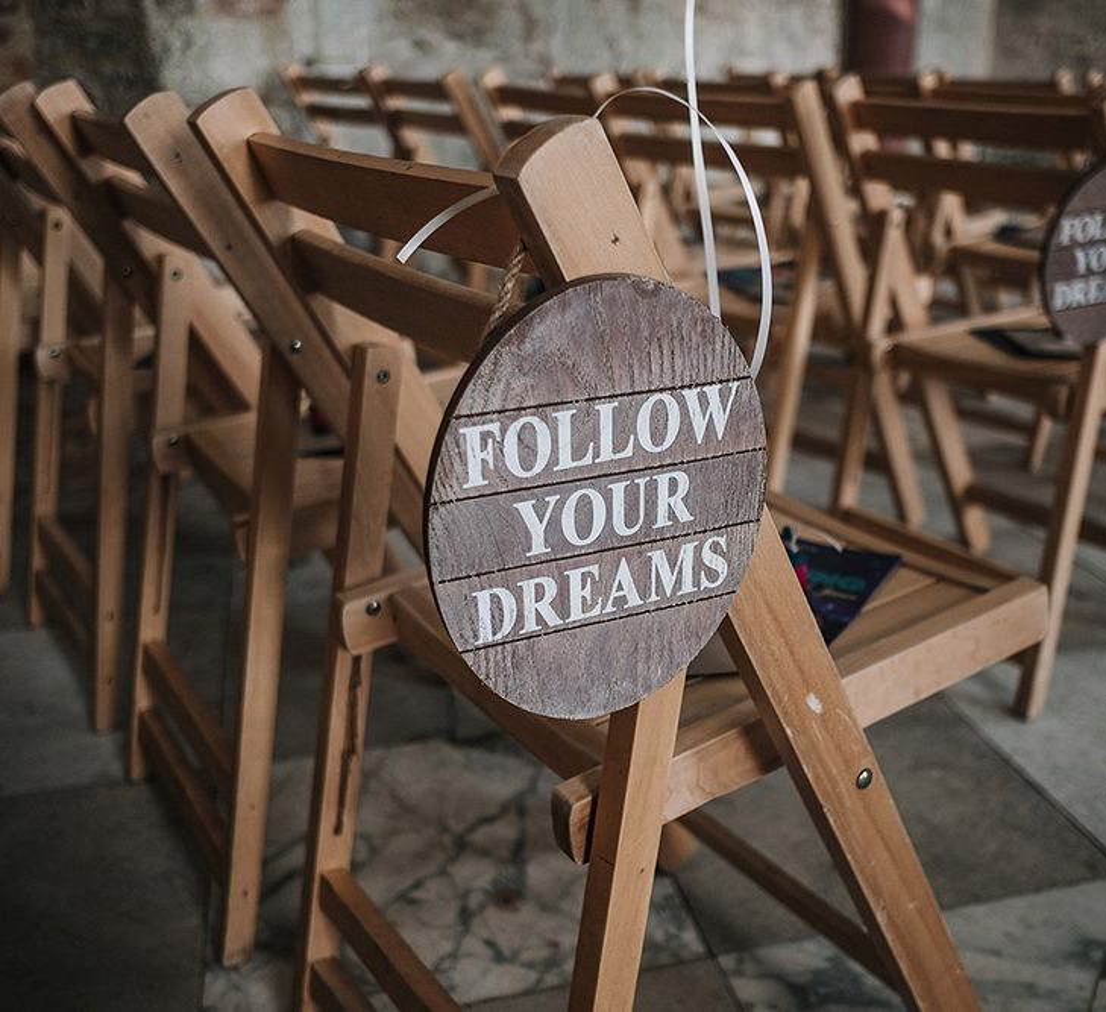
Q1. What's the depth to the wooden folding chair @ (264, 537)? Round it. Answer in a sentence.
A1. The camera is 1.6 meters from the wooden folding chair @ (264, 537).

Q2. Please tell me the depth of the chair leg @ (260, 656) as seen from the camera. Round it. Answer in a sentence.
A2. That's 1.7 meters.

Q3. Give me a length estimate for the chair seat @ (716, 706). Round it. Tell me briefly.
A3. around 0.4 meters

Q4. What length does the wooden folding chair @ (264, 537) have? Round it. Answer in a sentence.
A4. My estimate is 0.7 meters.

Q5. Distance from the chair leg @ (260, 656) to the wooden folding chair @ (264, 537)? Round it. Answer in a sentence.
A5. My estimate is 0.1 meters.

